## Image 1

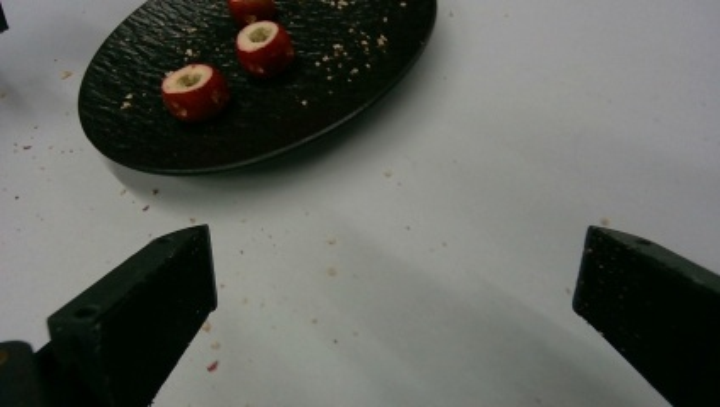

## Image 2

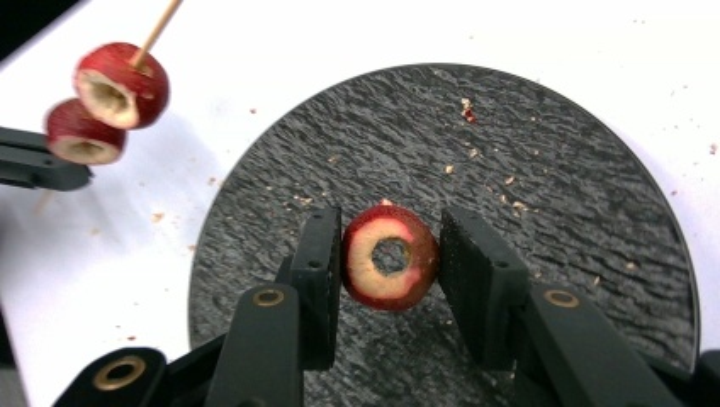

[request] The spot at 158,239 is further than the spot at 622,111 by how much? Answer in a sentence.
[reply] It's 4.7 centimeters deeper.
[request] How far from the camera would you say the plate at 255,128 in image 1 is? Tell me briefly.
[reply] 17.8 centimeters or so.
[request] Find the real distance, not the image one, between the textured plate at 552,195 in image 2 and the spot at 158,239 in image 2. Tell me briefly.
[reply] Just about 22.0 centimeters.
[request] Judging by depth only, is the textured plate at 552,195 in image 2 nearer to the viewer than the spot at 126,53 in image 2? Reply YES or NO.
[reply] NO
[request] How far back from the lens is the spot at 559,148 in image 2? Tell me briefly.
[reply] 16.4 centimeters, roughly.
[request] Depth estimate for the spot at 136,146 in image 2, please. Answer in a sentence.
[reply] That's 26.3 centimeters.
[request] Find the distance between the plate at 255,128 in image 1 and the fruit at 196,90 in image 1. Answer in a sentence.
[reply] My estimate is 3.3 centimeters.
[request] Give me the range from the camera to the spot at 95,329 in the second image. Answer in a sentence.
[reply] The depth is 21.4 centimeters.
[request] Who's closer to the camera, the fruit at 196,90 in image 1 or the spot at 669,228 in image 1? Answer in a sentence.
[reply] The spot at 669,228 in image 1 is nearer the lens.
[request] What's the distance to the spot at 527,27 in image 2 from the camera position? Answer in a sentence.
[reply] The spot at 527,27 in image 2 sits about 21.2 centimeters away.
